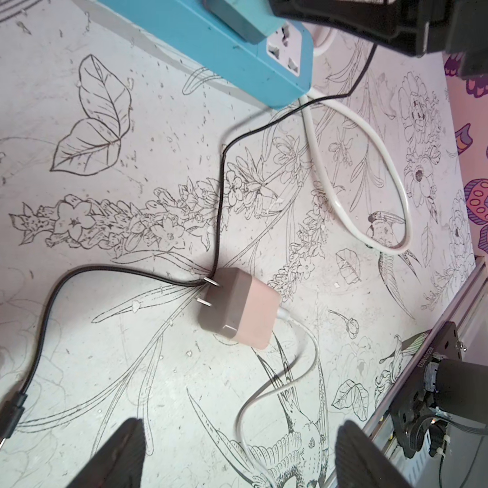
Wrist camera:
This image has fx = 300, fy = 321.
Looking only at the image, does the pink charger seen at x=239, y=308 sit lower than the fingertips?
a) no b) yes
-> a
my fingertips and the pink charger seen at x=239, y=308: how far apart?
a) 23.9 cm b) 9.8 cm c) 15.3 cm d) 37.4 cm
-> b
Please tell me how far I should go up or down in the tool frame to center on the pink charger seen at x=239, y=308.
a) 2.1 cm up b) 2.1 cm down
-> b
